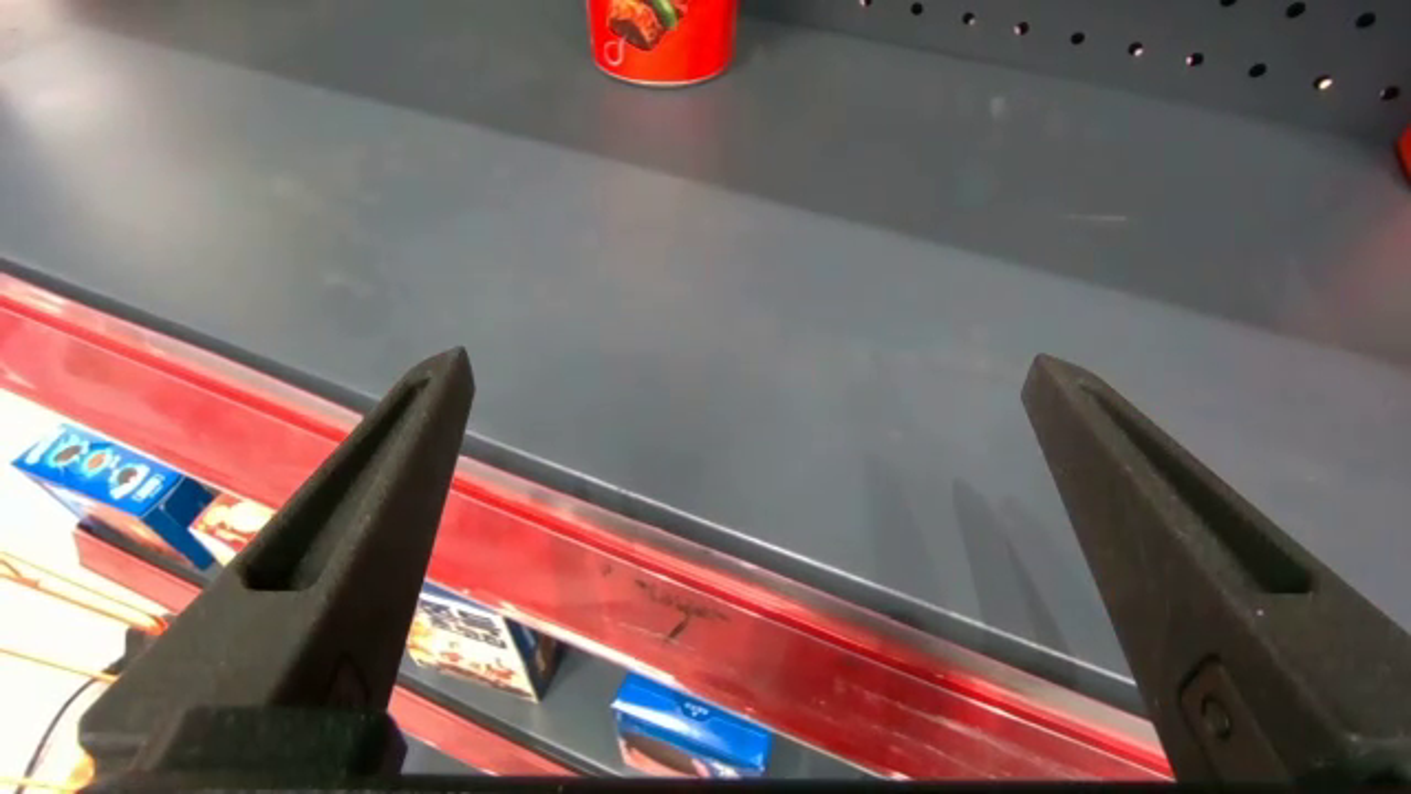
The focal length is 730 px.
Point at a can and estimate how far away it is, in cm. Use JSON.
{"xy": [664, 40], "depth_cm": 28.7}
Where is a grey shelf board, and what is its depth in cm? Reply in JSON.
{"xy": [752, 267], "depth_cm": 23.5}
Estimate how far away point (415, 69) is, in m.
0.293
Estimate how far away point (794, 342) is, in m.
0.216
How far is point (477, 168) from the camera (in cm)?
25.9
